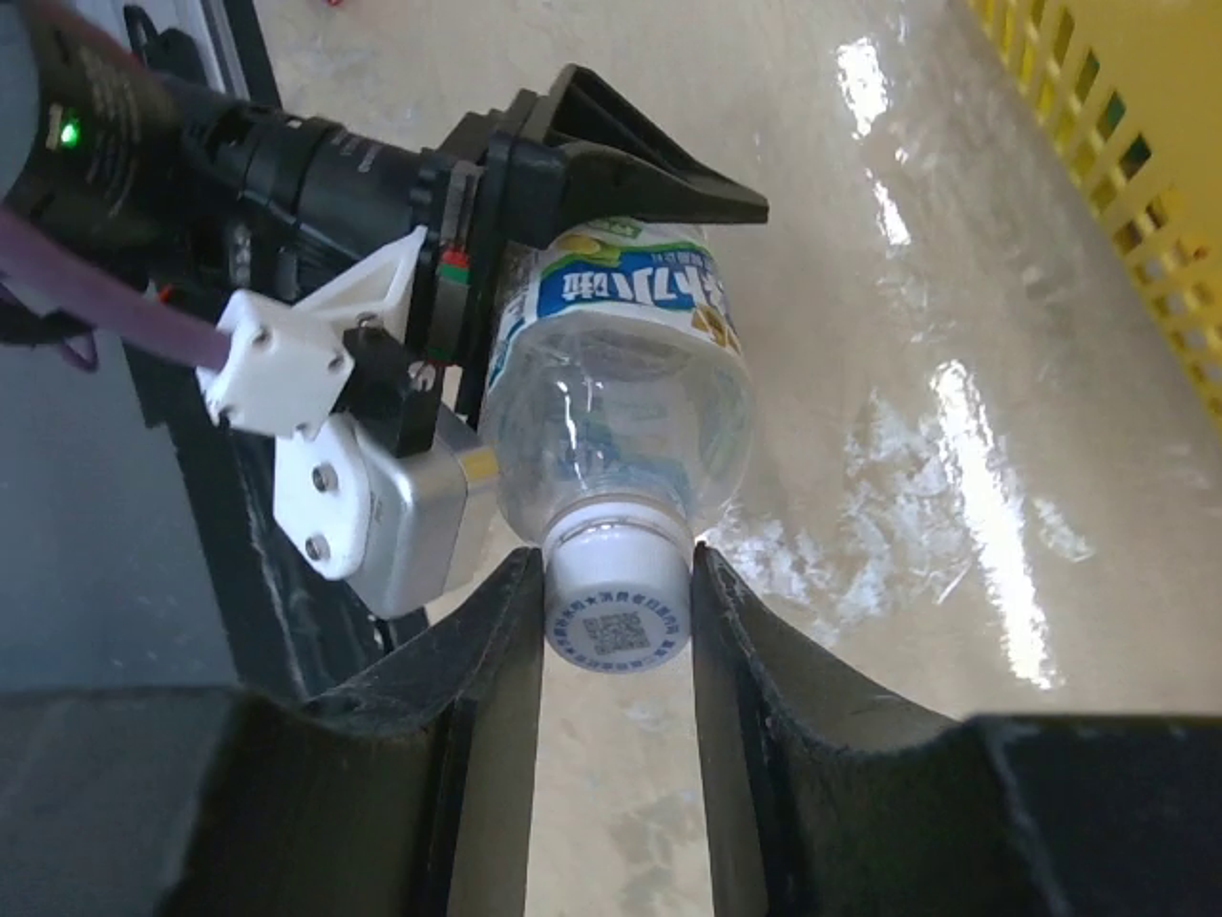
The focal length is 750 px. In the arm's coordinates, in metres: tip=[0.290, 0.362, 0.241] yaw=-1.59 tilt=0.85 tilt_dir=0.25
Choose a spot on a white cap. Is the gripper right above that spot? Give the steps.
White cap: pixel (617, 554)
Going straight down, the gripper lands at: (758, 475)
Gap right in the picture ≈ 0.004 m
Gap up in the picture ≈ 0.003 m
Picture right, in the arm's axes = (cos(yaw), sin(yaw)) = (cos(-1.59), sin(-1.59)) = (-0.019, -1.000)
Picture up, in the arm's axes = (-sin(yaw), cos(yaw)) = (1.000, -0.019)
Move = gap right × picture right + gap up × picture up = 0.004 × (-0.019, -1.000) + 0.003 × (1.000, -0.019) = (0.003, -0.004) m
Target = tip + move = (0.290, 0.362) + (0.003, -0.004) = (0.293, 0.358) m
Distance to move = √(0.003² + (-0.004)²) = 0.005 m
Lined up (within 0.02 m)? 0.005 < 0.02, so yes
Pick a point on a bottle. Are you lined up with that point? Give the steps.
Bottle: pixel (617, 415)
Going straight down, the gripper lands at: (758, 475)
Gap right in the picture ≈ -0.006 m
Gap up in the picture ≈ 0.028 m
Picture right, in the arm's axes = (cos(yaw), sin(yaw)) = (cos(-1.59), sin(-1.59)) = (-0.019, -1.000)
Picture up, in the arm's axes = (-sin(yaw), cos(yaw)) = (1.000, -0.019)
Move = gap right × picture right + gap up × picture up = -0.006 × (-0.019, -1.000) + 0.028 × (1.000, -0.019) = (0.028, 0.005) m
Target = tip + move = (0.290, 0.362) + (0.028, 0.005) = (0.318, 0.367) m
Distance to move = √(0.028² + 0.005²) = 0.028 m
Lined up (within 0.02 m)? 0.028 ≥ 0.02, so no
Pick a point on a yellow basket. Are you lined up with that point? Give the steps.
Yellow basket: pixel (1117, 77)
Going straight down, the gripper lands at: (758, 475)
Gap right in the picture ≈ 0.114 m
Gap up in the picture ≈ 0.122 m
Picture right, in the arm's axes = (cos(yaw), sin(yaw)) = (cos(-1.59), sin(-1.59)) = (-0.019, -1.000)
Picture up, in the arm's axes = (-sin(yaw), cos(yaw)) = (1.000, -0.019)
Move = gap right × picture right + gap up × picture up = 0.114 × (-0.019, -1.000) + 0.122 × (1.000, -0.019) = (0.120, -0.116) m
Target = tip + move = (0.290, 0.362) + (0.120, -0.116) = (0.410, 0.246) m
Distance to move = √(0.120² + (-0.116)²) = 0.167 m
Lined up (within 0.02 m)? 0.167 ≥ 0.02, so no
